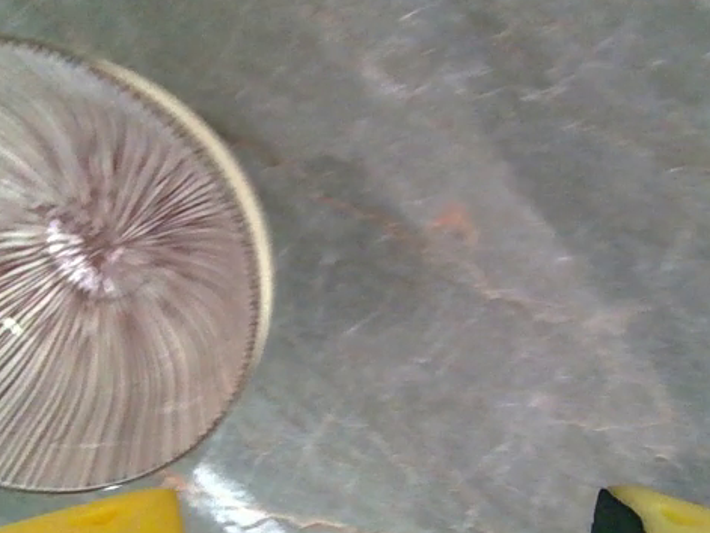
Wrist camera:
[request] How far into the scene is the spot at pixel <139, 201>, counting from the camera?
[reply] Maybe 179 mm.
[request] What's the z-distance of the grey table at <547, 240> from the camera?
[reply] Estimated at 227 mm.
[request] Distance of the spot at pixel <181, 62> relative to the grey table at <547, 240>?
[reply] The distance is about 149 mm.
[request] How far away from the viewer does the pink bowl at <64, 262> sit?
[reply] Somewhere near 185 mm.
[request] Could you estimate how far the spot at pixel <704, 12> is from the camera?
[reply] It's about 219 mm away.
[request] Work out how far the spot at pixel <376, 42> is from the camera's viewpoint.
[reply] Roughly 215 mm from the viewpoint.
